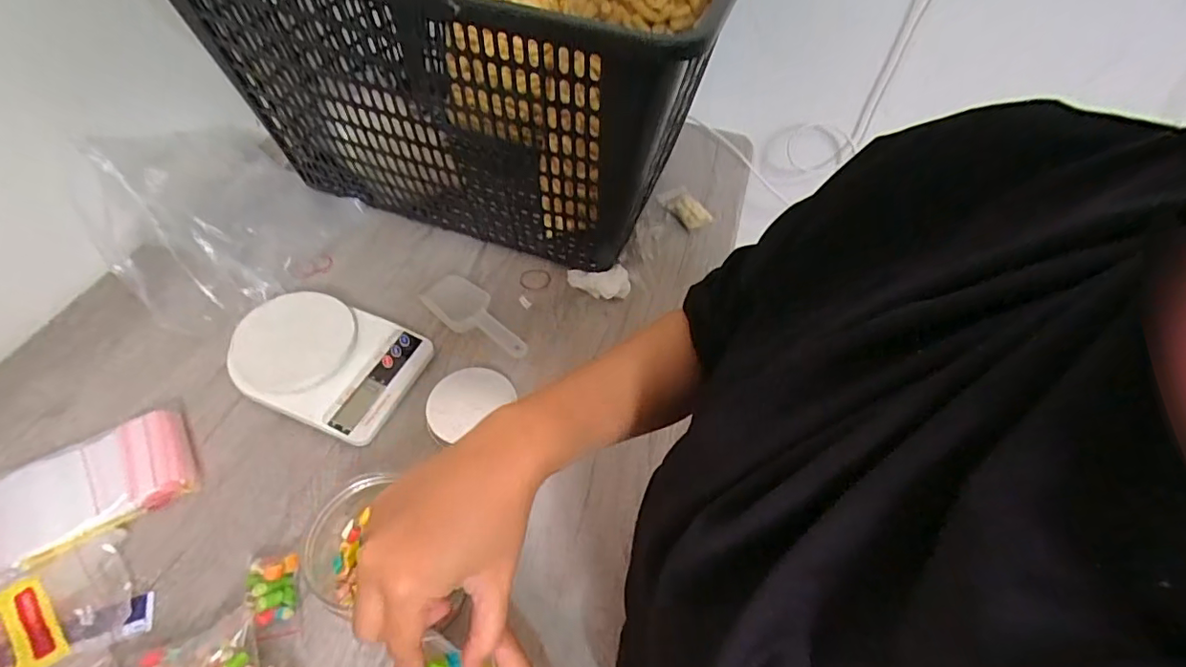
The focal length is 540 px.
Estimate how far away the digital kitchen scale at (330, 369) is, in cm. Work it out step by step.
Endpoints: (239, 322), (405, 395)
Actual size ~ 18.2 cm
Size in pixels = sqrt((405 - 239)**2 + (395 - 322)**2) = 181 px
Distance = focal length * actual size / size in pixels = 540 * 18.2 / 181 = 54.3 cm
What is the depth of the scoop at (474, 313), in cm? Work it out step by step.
Endpoints: (428, 289), (527, 352)
Actual size ~ 12.7 cm
Size in pixels = sqrt((527 - 428)**2 + (352 - 289)**2) = 117 px
Distance = focal length * actual size / size in pixels = 540 * 12.7 / 117 = 58.6 cm
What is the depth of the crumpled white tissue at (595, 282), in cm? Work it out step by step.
Endpoints: (568, 283), (629, 275)
Actual size ~ 7.3 cm
Size in pixels = sqrt((629 - 568)**2 + (283 - 275)**2) = 62 px
Distance = focal length * actual size / size in pixels = 540 * 7.3 / 62 = 63.6 cm
